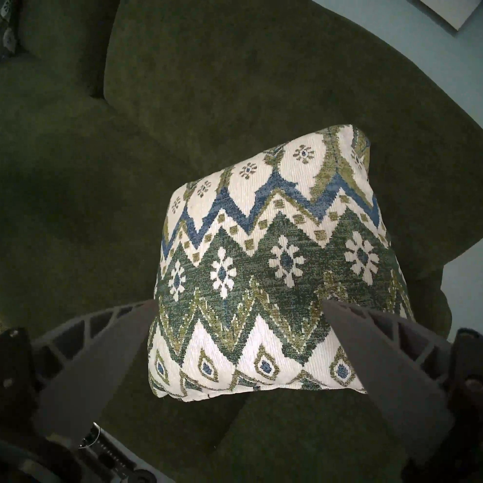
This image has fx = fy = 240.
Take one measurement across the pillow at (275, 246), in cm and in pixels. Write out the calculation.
Physical span: about 33.9 cm
Edges: (270, 149), (283, 387)
Apparent span = sqrt((283 - 270)^2 + (387 - 149)^2) = 238 px
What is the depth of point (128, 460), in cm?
64.2
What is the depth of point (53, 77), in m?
0.630
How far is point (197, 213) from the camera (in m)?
0.369
